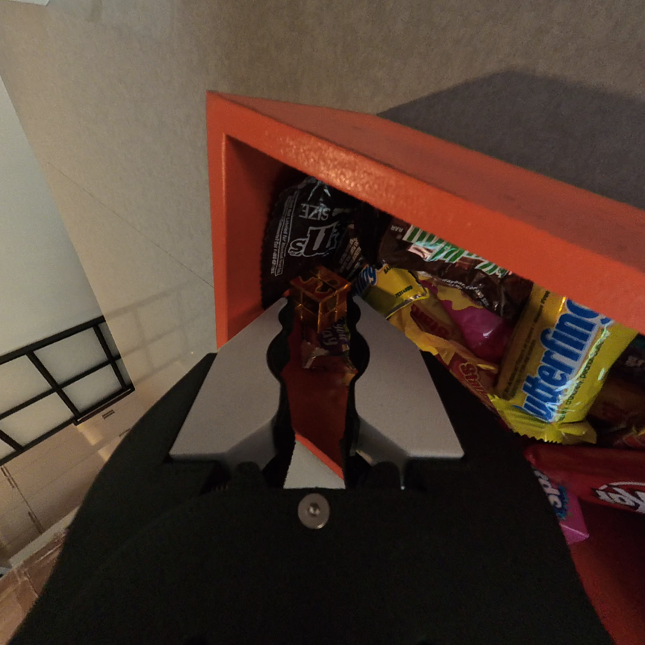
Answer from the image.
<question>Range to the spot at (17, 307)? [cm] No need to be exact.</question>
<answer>approx. 170 centimetres</answer>
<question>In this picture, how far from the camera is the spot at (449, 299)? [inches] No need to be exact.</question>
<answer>approx. 5 inches</answer>
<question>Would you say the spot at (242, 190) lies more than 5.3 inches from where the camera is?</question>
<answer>no</answer>
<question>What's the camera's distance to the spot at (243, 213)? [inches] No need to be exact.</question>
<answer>approx. 4 inches</answer>
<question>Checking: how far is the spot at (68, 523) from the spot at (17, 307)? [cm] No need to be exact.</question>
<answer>approx. 337 centimetres</answer>
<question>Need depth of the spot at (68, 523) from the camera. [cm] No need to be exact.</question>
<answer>approx. 339 centimetres</answer>
